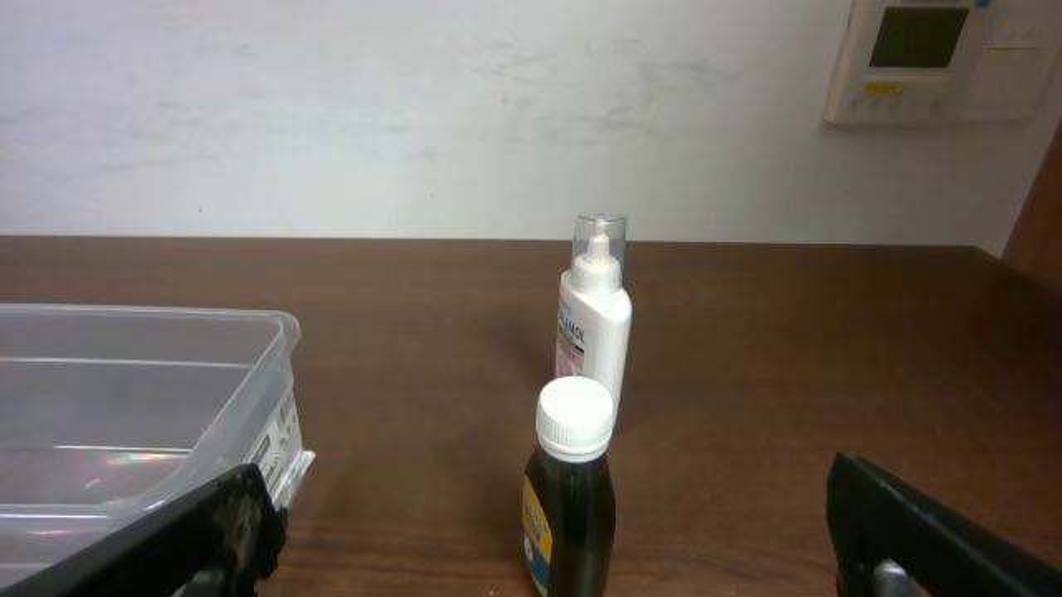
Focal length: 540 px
- Which side is the container near (150, 400) on compared to the white cap near (576, 413) in the image, right or left?
- left
- Is the white cap near (576, 413) farther from or closer to the camera than the container near (150, 400)? State which.
- closer
- Is the white cap near (576, 413) wider than 0.017 meters in width?
- yes
